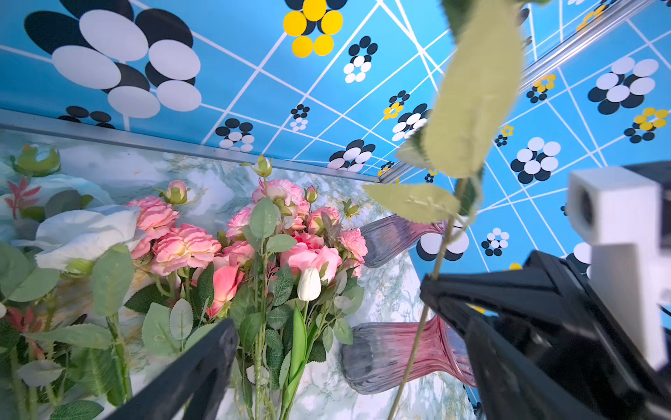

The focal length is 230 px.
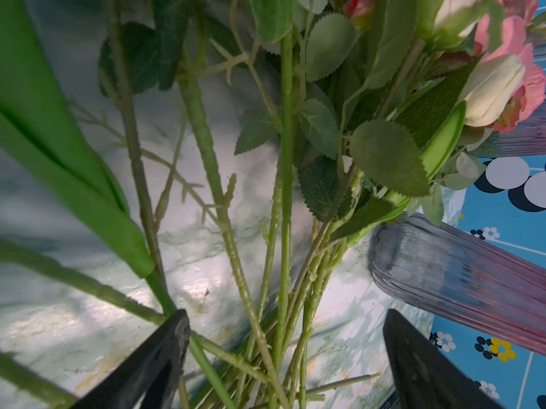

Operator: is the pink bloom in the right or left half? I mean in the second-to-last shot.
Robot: left
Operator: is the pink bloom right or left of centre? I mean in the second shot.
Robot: right
